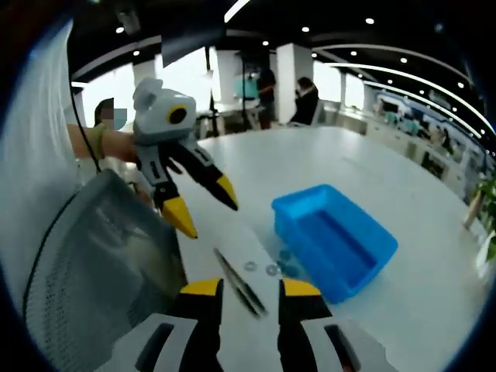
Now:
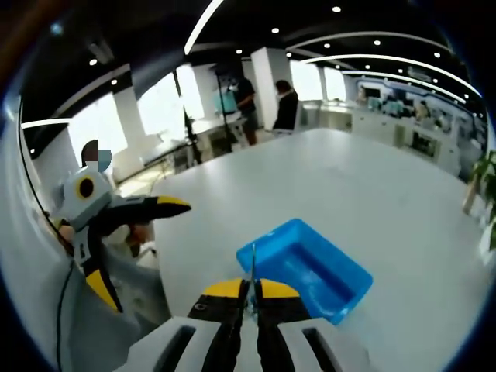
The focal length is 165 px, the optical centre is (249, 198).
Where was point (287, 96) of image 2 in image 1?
[310, 92]
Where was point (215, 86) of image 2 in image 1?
[238, 71]
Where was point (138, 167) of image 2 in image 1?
hidden
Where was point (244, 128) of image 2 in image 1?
[260, 117]
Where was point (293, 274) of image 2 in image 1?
[319, 235]
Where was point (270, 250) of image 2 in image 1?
[299, 210]
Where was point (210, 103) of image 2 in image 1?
[230, 87]
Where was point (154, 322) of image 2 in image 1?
[159, 276]
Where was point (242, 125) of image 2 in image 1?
[259, 114]
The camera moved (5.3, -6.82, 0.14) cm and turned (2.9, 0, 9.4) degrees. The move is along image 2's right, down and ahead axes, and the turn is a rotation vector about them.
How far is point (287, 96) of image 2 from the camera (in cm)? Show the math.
In image 1: (310, 92)
Lens distortion: too large to triangulate
Depth by eye ≈ 150.1 cm
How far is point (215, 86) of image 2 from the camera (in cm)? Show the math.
In image 1: (238, 71)
Lens distortion: too large to triangulate
Depth by eye ≈ 160.9 cm
